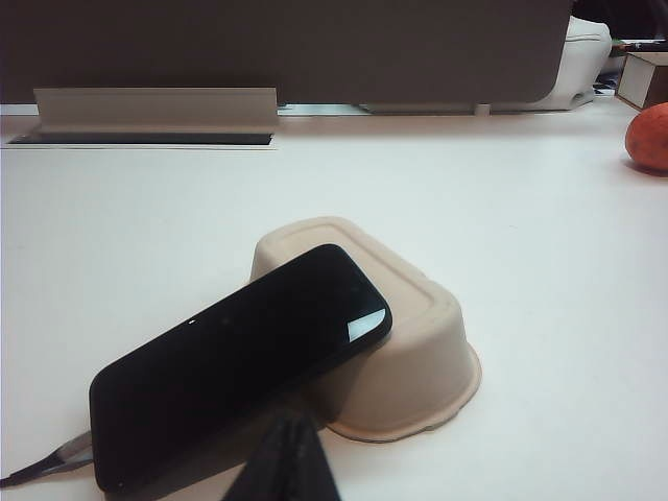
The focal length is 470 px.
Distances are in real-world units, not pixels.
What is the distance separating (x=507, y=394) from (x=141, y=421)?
205 mm

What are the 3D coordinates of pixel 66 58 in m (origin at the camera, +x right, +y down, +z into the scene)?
(-0.420, -0.292, 0.731)

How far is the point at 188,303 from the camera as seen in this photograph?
36.2 cm

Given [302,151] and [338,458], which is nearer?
[338,458]

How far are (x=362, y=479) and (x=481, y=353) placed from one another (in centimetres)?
12.0

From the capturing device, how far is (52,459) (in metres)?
0.242

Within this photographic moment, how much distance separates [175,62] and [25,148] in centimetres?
24.5

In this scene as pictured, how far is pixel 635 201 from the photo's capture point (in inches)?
19.72

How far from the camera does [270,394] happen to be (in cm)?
23.1

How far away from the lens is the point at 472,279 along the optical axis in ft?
1.266

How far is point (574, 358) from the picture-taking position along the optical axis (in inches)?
12.17

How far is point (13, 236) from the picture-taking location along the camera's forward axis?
0.451 meters

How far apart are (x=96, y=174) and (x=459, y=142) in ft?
1.551

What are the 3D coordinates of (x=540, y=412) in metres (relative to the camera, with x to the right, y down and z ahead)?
(0.115, 0.094, 0.273)

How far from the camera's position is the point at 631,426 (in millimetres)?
265

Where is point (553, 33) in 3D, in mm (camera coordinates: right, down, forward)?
(308, -310, 687)

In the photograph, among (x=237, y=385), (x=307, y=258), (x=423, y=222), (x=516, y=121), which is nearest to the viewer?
(x=237, y=385)

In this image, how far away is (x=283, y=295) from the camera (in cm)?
27.2

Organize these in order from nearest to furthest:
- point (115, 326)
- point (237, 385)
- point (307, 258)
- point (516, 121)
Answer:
1. point (237, 385)
2. point (307, 258)
3. point (115, 326)
4. point (516, 121)

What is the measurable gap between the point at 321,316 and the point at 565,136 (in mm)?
573

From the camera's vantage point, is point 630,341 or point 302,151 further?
point 302,151

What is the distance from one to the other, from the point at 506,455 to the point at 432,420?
4.1 cm

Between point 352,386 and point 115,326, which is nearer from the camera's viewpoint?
point 352,386
